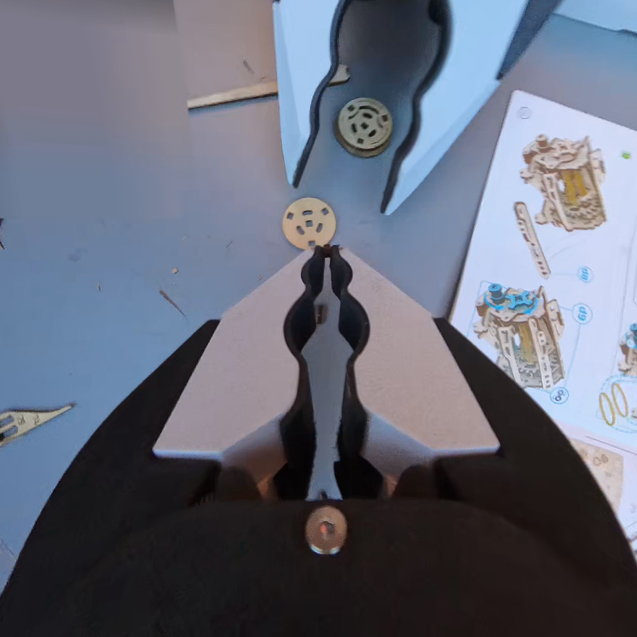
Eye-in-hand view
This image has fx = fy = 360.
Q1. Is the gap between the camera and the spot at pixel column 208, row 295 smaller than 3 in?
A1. Nope.

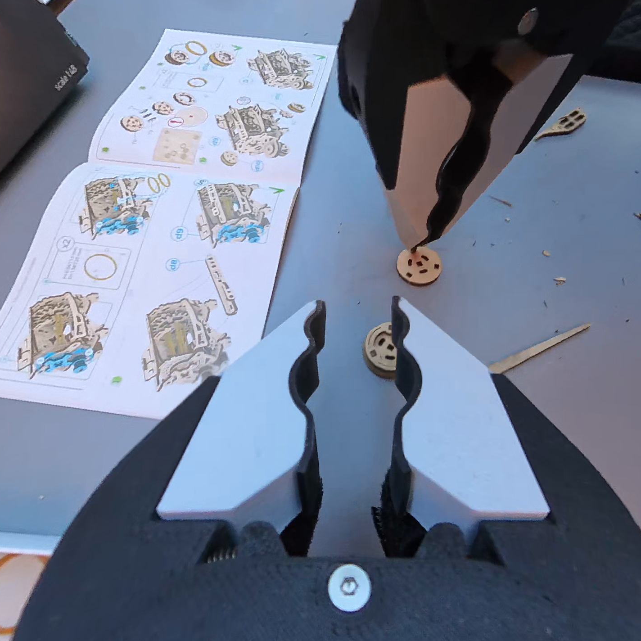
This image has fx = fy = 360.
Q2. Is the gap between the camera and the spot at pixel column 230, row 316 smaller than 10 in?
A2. Yep.

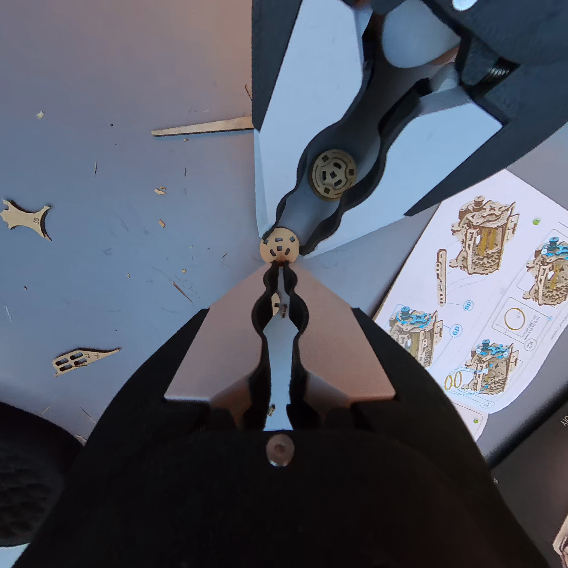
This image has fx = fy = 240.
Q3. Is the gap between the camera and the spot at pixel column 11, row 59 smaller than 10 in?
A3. Yep.

